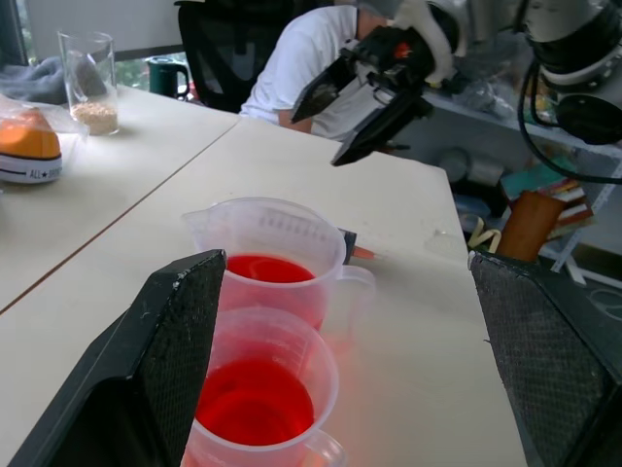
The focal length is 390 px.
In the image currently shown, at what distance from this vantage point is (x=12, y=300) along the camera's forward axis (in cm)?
27.9

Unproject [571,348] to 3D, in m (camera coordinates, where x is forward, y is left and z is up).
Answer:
(0.061, -0.042, -0.019)

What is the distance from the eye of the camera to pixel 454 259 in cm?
45.3

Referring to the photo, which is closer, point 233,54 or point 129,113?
point 129,113

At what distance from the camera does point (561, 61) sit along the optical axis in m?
0.309

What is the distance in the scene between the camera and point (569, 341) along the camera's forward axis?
0.062 metres

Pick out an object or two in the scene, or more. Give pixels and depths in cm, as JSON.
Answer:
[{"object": "white shirt", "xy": [300, 69], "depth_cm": 94.1}]

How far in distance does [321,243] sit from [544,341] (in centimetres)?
21.4

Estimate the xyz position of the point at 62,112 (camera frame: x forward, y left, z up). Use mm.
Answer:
(412, 273, 134)

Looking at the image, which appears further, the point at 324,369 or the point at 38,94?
the point at 38,94

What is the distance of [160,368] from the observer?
0.206 feet

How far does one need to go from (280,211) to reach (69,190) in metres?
0.270

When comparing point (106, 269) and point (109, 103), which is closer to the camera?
point (106, 269)

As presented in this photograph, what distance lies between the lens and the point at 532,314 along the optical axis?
7.2 centimetres

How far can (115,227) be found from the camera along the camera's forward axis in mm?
374

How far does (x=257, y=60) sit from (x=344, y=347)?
1.080 metres

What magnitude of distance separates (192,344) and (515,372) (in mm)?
66

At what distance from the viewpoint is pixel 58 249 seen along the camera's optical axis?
332 mm
